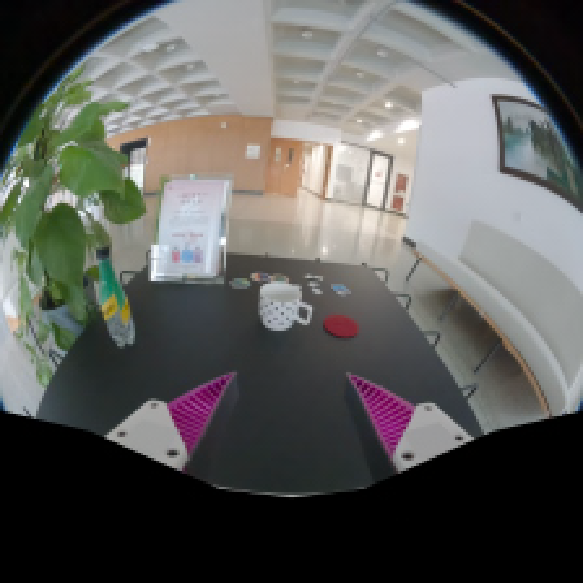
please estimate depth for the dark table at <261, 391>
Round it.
0.35 m
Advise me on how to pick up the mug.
Grip it gently by the handle, keeping it upright.
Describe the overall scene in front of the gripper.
A dark table stands in a bright, spacious lobby, holding a patterned mug, a red disc, a bottle, a sign in a clear stand and some small flat items. A leafy plant is on the left, and a long pale bench runs along the white wall on the right beneath a framed picture.
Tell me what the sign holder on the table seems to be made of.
Clear plastic or acrylic
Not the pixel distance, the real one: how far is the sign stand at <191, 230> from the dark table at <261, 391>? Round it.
0.50 m
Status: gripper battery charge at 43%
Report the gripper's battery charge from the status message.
43%
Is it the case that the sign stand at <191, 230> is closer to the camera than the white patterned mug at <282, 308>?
no
